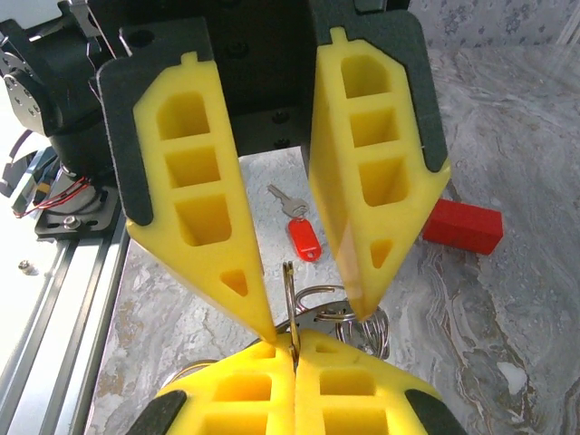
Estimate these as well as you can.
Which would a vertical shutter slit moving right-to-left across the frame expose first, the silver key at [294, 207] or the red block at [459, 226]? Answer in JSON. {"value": "the red block"}
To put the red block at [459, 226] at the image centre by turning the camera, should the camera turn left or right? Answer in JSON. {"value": "right"}
